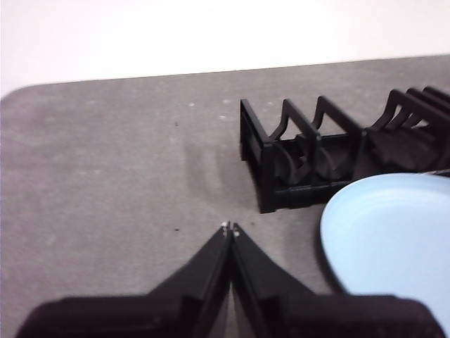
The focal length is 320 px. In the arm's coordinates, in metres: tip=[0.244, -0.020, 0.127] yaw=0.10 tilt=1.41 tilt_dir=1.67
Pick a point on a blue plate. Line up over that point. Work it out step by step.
Blue plate: at (390, 240)
Where the gripper would land: below the image
Offset right in the image ≈ 0.142 m
Offset up in the image ≈ 0.124 m
Image right, in the arm's axes = (cos(yaw), sin(yaw)) = (cos(0.10), sin(0.10)) = (0.995, 0.100)
Image up, in the arm's axes = (-sin(yaw), cos(yaw)) = (-0.100, 0.995)
Move = offset right × image right + offset up × image up = 0.142 × (0.995, 0.100) + 0.124 × (-0.100, 0.995) = (0.129, 0.138) m
Goal = tip + move = (0.244, -0.020) + (0.129, 0.138) = (0.373, 0.118) m
Length of the move = √(0.129² + 0.138²) = 0.189 m
Lined up already (within 0.02 m)? 0.189 ≥ 0.02, so no
